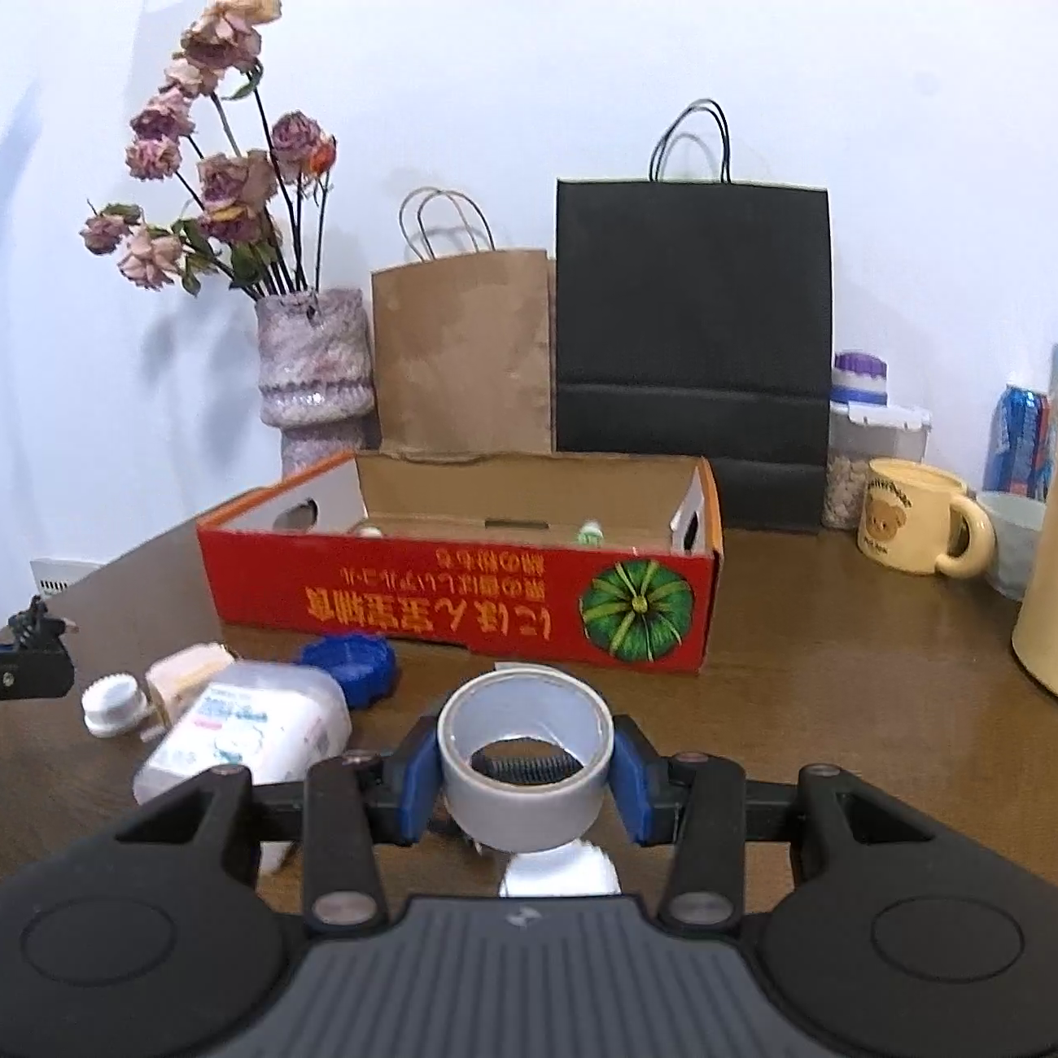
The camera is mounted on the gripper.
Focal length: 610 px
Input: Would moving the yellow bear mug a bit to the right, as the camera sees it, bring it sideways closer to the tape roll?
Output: no
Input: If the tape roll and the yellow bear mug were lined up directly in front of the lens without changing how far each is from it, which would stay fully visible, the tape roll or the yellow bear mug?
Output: the tape roll
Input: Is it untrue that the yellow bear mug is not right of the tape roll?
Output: yes
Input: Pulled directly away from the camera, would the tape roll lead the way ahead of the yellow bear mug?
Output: no
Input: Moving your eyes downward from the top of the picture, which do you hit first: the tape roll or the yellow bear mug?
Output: the yellow bear mug
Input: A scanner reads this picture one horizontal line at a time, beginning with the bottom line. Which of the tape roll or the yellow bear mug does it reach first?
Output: the tape roll
